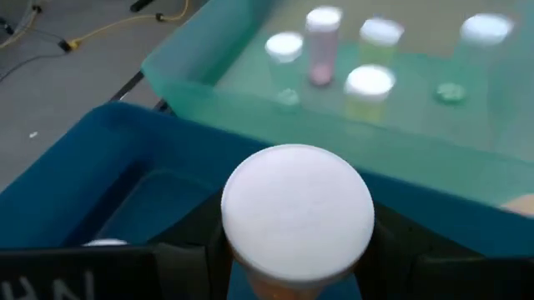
the white cap at (297, 208) width across = 4.2 cm
the white cap at (297, 208) depth estimate = 7.6 cm
